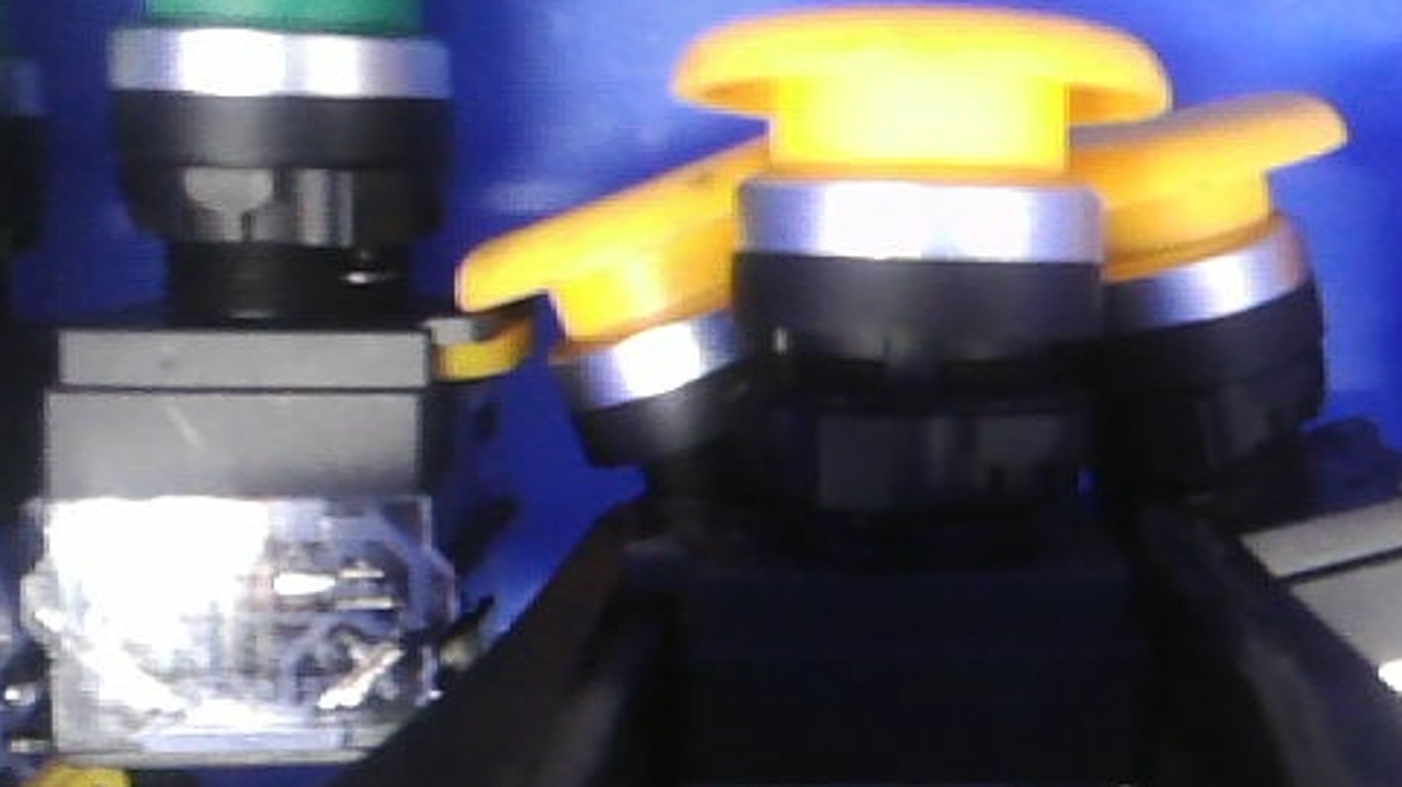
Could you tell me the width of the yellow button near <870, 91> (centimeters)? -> around 1.2cm
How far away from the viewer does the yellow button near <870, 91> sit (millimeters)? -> around 102mm
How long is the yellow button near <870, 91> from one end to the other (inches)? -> around 1.5in
